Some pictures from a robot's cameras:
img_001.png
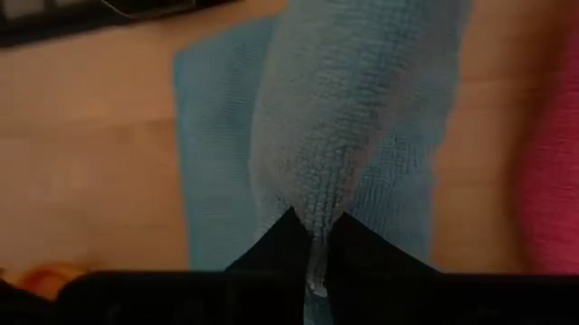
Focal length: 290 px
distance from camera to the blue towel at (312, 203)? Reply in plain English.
The depth of the blue towel at (312, 203) is 9.3 cm.
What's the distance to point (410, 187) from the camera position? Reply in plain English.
The camera is separated from point (410, 187) by 13.1 cm.
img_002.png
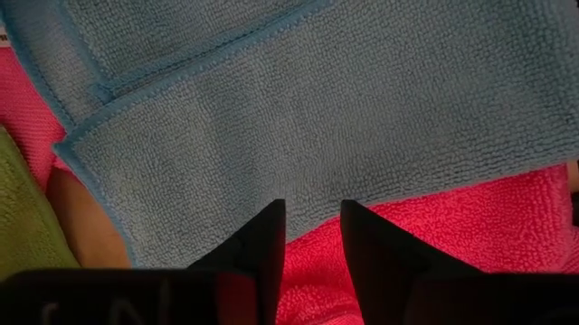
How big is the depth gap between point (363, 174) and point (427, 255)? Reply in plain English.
The depth gap between point (427, 255) and the farther point (363, 174) is 7.1 cm.
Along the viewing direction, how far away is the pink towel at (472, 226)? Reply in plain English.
From the lens, the pink towel at (472, 226) is about 13.6 cm away.
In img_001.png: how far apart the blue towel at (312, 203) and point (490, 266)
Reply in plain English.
The estimated distance from point (490, 266) to the blue towel at (312, 203) is 9.2 cm.
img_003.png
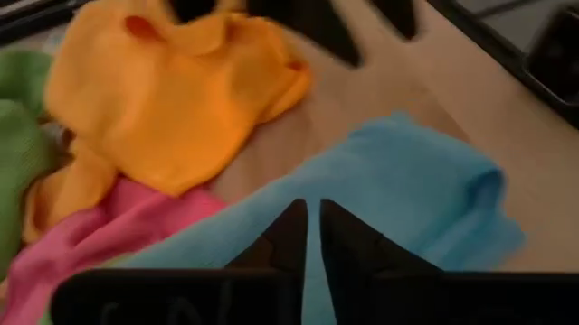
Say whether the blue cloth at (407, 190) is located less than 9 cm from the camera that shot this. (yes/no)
no
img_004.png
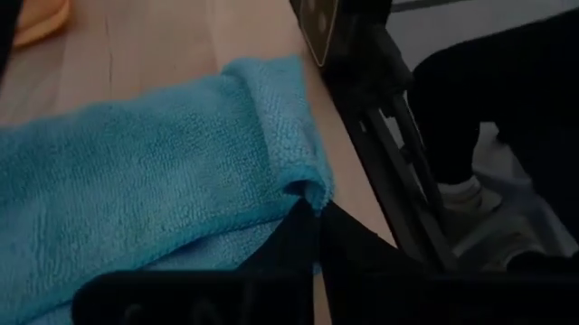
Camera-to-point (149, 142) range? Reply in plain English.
The camera sees point (149, 142) at a depth of 13.1 cm.
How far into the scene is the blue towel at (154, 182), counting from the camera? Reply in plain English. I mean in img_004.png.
The camera is separated from the blue towel at (154, 182) by 12.5 cm.
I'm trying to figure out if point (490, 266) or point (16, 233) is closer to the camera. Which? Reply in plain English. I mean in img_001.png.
Of point (490, 266) and point (16, 233), the camera is closer to point (490, 266).
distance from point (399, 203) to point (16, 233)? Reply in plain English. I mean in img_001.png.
The vector from point (399, 203) to point (16, 233) has a length of 24.1 cm.
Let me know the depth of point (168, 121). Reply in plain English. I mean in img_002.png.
Point (168, 121) sits 13.4 cm from the camera.
